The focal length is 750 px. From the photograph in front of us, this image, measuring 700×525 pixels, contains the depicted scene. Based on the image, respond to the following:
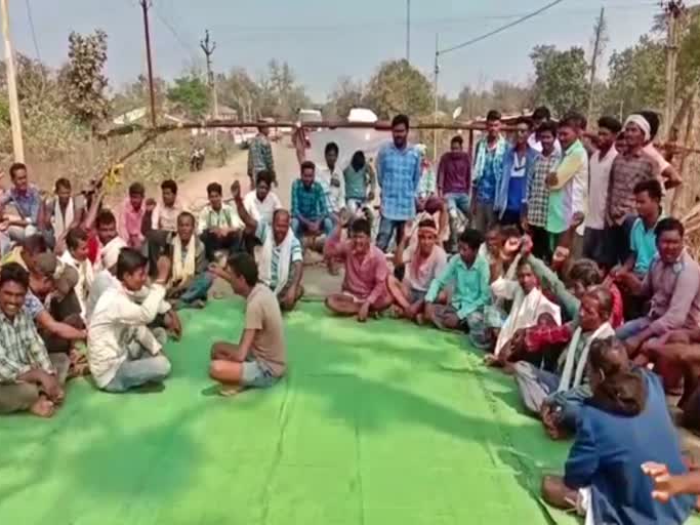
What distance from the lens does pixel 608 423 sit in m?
2.81

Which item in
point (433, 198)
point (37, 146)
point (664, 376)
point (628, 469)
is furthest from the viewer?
point (37, 146)

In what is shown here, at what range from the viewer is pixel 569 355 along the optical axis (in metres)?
4.21

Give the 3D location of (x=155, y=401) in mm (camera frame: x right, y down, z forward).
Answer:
(-1168, 833, 4506)

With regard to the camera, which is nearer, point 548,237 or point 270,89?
point 548,237

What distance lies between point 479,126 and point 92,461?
17.7 ft

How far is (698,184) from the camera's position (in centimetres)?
967

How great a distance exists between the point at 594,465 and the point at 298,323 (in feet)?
11.3

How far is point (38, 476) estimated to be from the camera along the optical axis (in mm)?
3634

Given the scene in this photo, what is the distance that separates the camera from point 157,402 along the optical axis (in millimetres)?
4490

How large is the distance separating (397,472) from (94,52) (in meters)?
17.4

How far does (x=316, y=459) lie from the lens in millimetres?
3819

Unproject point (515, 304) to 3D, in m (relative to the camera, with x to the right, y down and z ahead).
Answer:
(1.12, 0.28, 5.08)

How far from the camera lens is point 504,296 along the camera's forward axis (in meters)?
5.38

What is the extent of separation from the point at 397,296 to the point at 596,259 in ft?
5.22

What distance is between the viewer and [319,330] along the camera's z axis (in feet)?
19.3

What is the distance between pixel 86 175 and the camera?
14.3m

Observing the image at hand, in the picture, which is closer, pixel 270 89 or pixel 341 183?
pixel 341 183

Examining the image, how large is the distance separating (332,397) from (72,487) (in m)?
1.62

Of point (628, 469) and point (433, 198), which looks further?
point (433, 198)

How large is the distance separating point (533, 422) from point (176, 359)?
243 centimetres

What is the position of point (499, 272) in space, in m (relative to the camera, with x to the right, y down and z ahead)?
(1.13, 0.07, 5.64)

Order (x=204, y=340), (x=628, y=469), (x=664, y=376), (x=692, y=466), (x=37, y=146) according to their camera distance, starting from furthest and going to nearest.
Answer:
(x=37, y=146), (x=204, y=340), (x=664, y=376), (x=692, y=466), (x=628, y=469)
